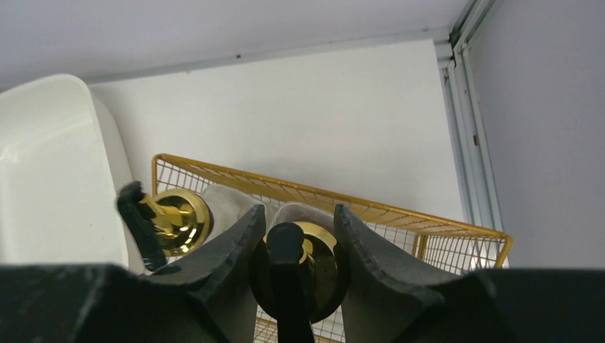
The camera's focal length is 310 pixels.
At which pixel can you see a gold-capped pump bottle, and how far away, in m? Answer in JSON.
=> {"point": [317, 246], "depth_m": 0.108}
